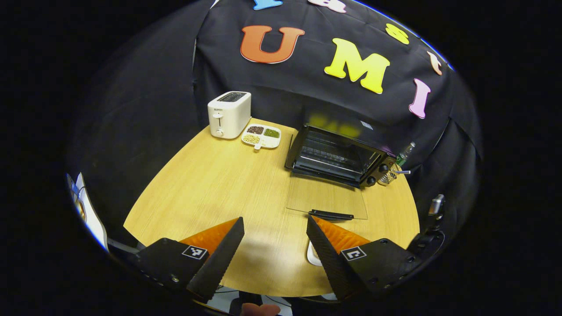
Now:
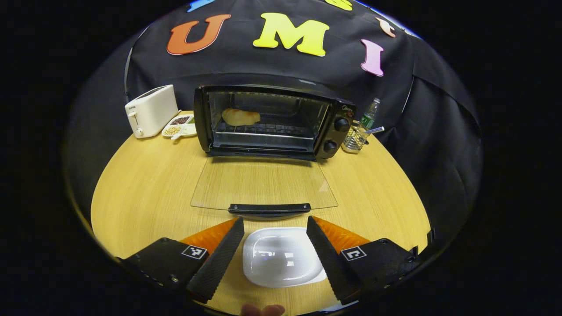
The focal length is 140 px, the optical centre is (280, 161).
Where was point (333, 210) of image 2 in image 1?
[362, 221]
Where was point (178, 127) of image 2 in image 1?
[256, 137]
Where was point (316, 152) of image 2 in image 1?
[361, 182]
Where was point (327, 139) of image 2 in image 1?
[371, 176]
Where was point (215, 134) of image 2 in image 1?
[299, 157]
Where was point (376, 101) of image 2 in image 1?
[412, 144]
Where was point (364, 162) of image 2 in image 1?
[389, 192]
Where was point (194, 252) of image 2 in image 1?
on the gripper
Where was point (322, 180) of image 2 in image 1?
[360, 201]
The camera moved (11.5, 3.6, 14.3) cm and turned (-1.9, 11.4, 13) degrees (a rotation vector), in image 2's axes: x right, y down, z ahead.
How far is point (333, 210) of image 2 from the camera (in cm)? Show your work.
Match in image 1: (362, 221)
Lens distortion: too large to triangulate
Depth by eye ≈ 25.5 cm
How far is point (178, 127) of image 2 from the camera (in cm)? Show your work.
Match in image 1: (256, 137)
Lens distortion: too large to triangulate
Depth by eye ≈ 36.5 cm
